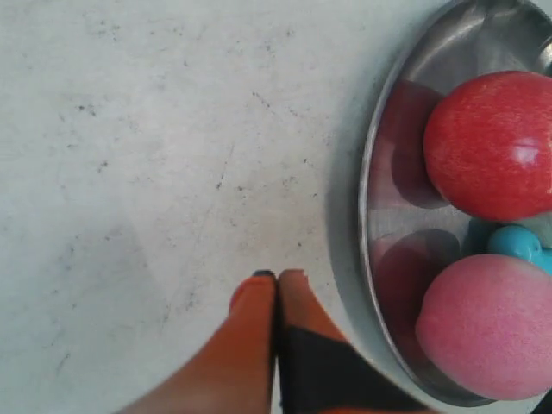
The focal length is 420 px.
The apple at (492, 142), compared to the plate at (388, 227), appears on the right side in the image.
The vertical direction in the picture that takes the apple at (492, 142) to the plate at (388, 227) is down.
